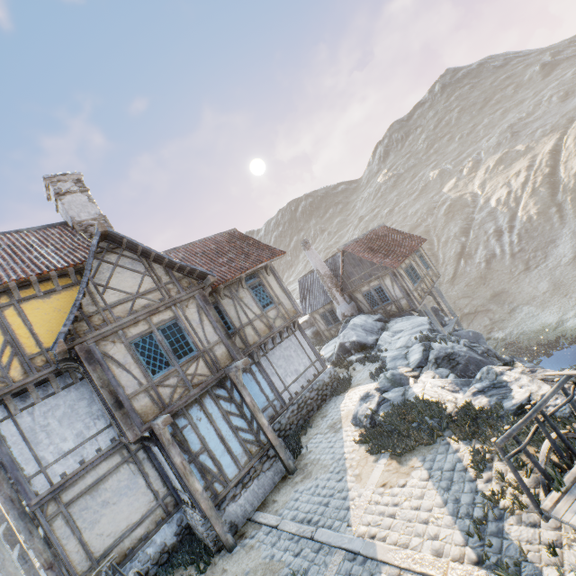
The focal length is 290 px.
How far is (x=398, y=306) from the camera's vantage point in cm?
1928

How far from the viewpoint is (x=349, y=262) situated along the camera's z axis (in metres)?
20.1

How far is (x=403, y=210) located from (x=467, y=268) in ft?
113

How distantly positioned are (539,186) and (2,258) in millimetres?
52651

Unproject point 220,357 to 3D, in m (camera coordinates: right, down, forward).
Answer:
(-2.33, 2.42, 9.99)

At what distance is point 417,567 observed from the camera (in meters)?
4.76

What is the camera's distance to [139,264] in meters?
9.71

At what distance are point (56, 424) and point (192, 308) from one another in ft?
17.1

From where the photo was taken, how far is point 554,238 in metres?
32.1

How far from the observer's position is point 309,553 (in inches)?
249

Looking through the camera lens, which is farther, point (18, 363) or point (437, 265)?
point (437, 265)

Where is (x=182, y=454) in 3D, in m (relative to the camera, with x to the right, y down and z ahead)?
(-2.94, 4.62, 8.02)

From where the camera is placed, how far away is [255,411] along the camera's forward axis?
958cm

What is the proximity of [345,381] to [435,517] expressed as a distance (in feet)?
27.5

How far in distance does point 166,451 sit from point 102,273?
5659mm

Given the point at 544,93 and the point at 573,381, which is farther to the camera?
the point at 544,93

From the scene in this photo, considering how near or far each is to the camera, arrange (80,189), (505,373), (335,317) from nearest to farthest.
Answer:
(505,373) < (80,189) < (335,317)

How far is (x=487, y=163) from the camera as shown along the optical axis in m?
54.9

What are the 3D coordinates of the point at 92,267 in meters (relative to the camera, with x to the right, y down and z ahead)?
(-5.84, -0.60, 8.59)

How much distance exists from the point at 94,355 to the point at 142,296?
2.18 meters

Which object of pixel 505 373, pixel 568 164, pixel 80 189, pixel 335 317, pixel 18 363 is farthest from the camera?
pixel 568 164

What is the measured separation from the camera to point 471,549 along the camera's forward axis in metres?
4.60
